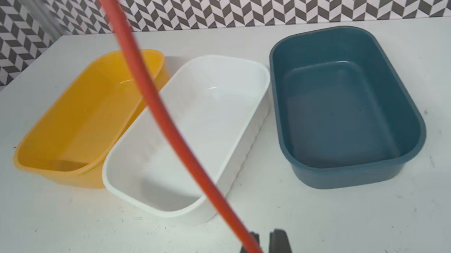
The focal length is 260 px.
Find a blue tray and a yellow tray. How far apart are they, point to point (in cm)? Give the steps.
Blue tray: pixel (349, 118), depth ≈ 39.4 cm
Yellow tray: pixel (63, 147), depth ≈ 45.0 cm
Offset in the image plane ≈ 48.0 cm
Depth offset = 45.0 - 39.4 = 5.6 cm
Straight-line distance = √(offset in the image plane² + depth offset²) = √(48.0² + 5.6²) = 48.3 cm
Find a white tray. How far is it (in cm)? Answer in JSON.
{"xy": [215, 93], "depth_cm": 50.1}
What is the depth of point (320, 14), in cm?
57.0
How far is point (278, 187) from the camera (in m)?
0.35
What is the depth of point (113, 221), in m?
0.38
